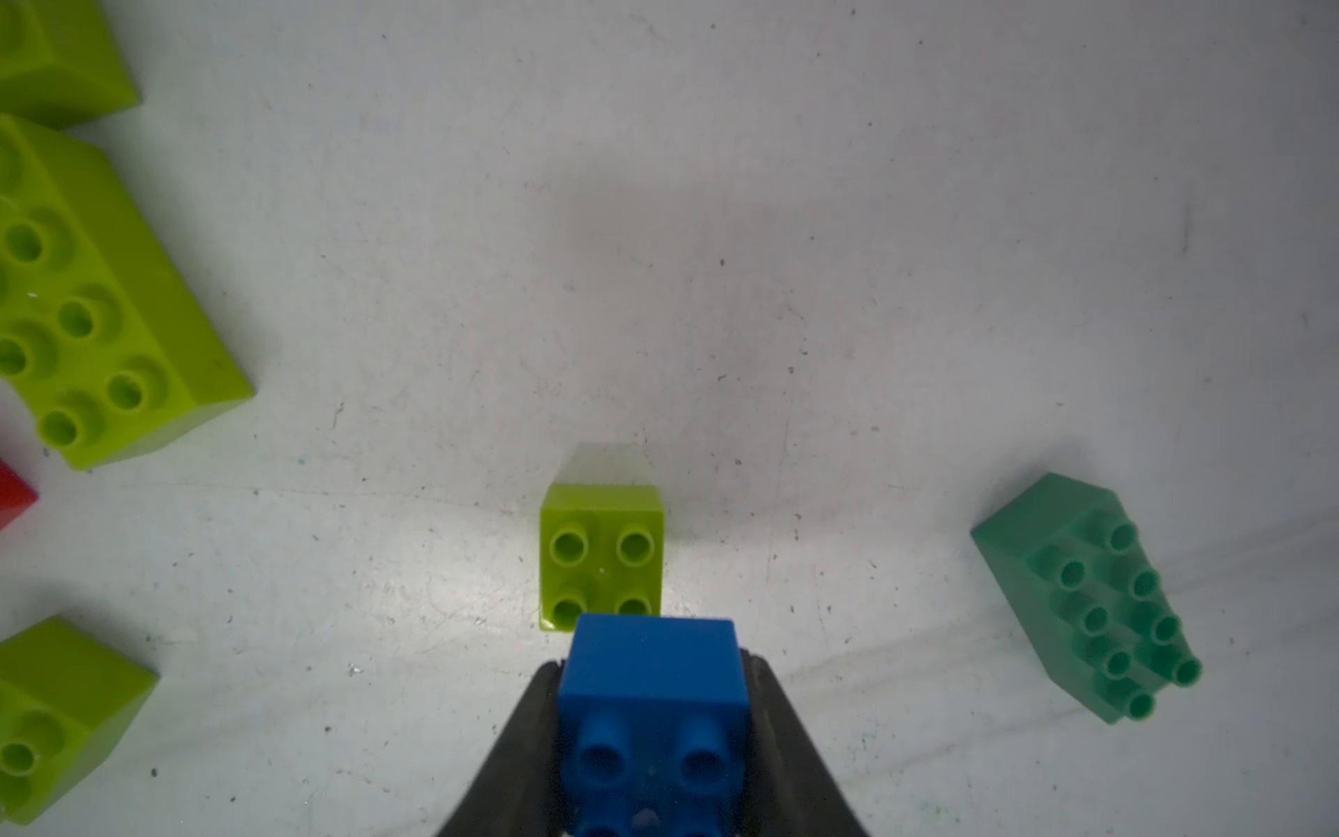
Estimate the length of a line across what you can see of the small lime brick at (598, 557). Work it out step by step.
Actual span ≈ 3.0 cm
Edge pixels: (540, 557), (662, 557)
Span in the image = 662 - 540 = 122 px
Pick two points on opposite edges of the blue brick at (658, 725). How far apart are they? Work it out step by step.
Actual span ≈ 3.1 cm
Edge pixels: (559, 725), (747, 725)
Span in the image = 747 - 559 = 188 px
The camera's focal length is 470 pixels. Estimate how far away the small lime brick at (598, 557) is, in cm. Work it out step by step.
Depth = focal length × actual span / span in the image = 470 × 3.0 / 122 = 11.6 cm
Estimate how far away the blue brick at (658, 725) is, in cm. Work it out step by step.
Depth = focal length × actual span / span in the image = 470 × 3.1 / 188 = 7.8 cm
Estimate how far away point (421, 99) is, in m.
0.115
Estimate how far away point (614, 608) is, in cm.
11.8
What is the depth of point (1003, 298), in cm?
13.7
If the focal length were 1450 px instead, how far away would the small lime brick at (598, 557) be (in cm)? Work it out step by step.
Depth = focal length × actual span / span in the image = 1450 × 3.0 / 122 = 35.7 cm
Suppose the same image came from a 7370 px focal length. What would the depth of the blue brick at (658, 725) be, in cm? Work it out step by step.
Depth = focal length × actual span / span in the image = 7370 × 3.1 / 188 = 121.5 cm
